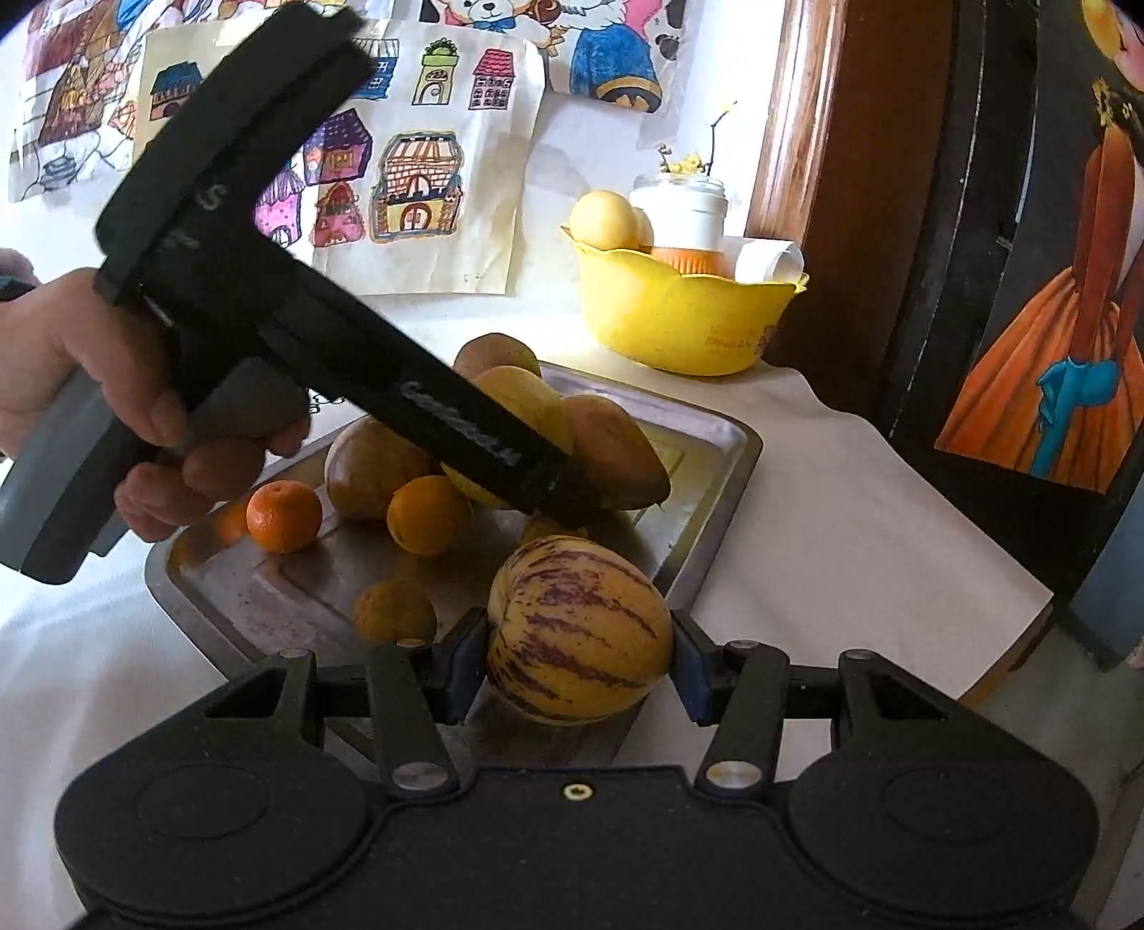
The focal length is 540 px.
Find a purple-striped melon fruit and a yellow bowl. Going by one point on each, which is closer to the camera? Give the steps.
Purple-striped melon fruit: pixel (581, 631), depth ~ 11.1 cm
Yellow bowl: pixel (685, 324), depth ~ 37.9 cm
Comparison: 11.1 < 37.9
Closer: purple-striped melon fruit
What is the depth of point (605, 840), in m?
0.047
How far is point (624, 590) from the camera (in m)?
0.119
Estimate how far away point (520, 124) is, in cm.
39.9
